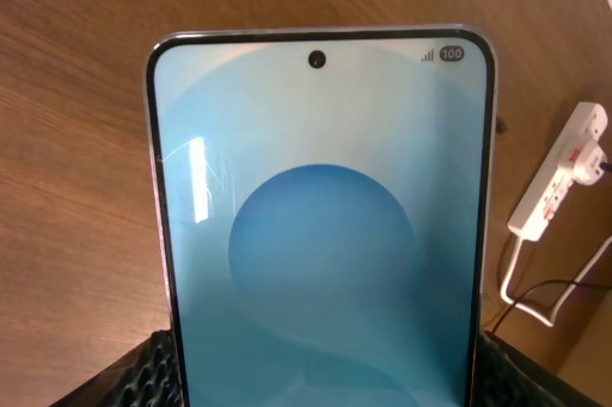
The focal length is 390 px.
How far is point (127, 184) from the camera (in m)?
0.291
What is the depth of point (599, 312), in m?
0.833
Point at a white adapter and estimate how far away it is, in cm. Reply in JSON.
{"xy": [575, 156], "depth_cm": 50.3}
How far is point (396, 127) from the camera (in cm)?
7.8
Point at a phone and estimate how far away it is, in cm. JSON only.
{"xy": [323, 125], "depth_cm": 7.9}
